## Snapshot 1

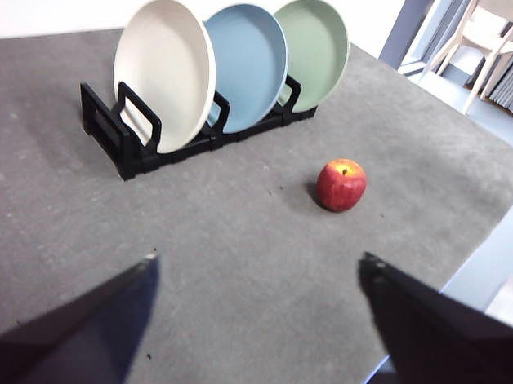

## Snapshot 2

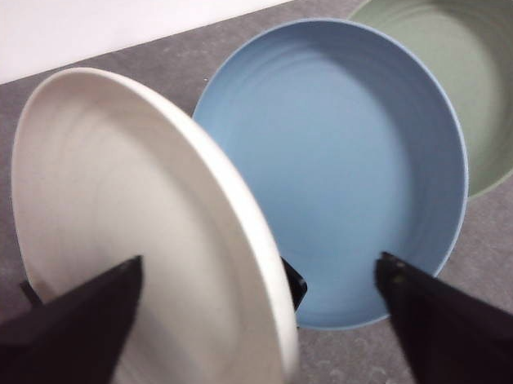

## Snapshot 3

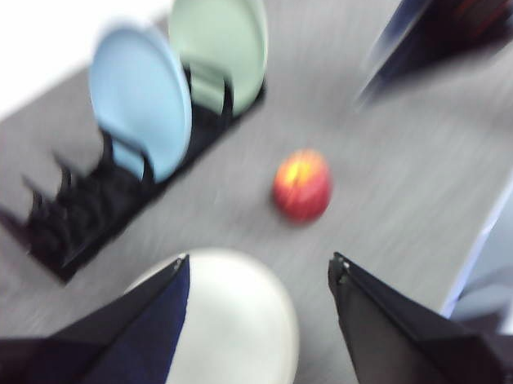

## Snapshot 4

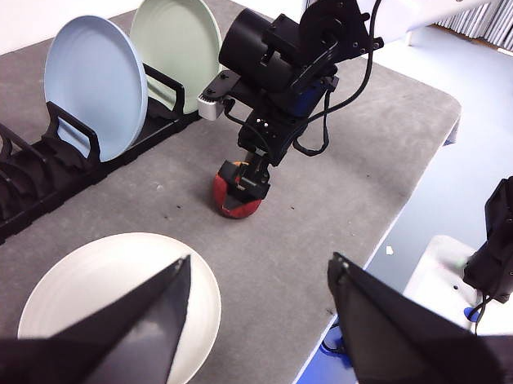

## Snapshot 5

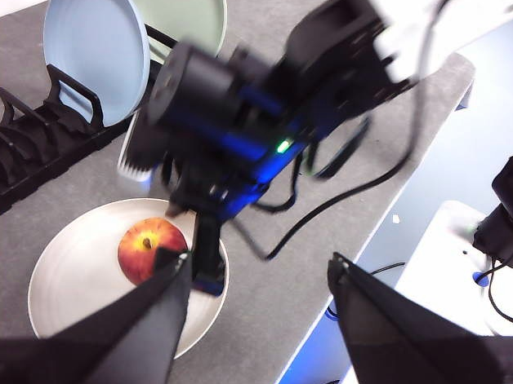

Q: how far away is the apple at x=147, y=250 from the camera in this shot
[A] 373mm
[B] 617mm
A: A
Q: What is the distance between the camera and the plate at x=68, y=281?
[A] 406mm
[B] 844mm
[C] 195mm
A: A
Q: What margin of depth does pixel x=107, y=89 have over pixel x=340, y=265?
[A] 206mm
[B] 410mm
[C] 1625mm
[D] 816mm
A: B
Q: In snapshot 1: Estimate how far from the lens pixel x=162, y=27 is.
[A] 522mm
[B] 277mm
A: A
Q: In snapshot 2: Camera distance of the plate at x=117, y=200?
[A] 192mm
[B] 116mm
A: A
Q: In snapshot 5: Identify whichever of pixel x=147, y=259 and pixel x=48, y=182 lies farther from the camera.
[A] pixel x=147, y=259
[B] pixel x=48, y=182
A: B
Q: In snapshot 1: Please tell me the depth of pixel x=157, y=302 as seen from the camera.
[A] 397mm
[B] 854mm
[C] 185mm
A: A
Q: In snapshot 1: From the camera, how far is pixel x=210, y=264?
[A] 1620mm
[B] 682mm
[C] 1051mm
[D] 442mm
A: D
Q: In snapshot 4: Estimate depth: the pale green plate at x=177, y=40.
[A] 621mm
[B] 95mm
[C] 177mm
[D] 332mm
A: A
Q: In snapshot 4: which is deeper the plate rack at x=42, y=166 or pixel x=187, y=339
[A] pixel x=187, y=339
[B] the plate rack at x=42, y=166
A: B
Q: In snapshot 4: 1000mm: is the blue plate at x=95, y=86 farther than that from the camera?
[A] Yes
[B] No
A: B
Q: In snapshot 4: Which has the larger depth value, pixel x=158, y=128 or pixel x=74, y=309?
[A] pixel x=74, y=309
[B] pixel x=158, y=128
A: B
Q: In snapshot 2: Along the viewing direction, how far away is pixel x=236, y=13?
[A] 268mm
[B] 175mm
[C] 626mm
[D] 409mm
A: C
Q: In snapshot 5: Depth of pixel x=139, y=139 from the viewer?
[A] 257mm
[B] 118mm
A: A
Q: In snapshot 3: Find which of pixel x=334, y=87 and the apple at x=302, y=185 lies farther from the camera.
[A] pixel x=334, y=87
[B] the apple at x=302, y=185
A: A
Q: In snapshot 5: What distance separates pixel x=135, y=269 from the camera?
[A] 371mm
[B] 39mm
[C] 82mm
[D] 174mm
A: A
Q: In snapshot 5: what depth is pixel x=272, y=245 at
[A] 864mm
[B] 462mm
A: B
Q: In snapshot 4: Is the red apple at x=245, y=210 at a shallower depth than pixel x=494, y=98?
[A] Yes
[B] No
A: A
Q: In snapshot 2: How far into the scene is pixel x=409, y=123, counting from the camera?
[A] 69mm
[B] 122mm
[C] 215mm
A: C
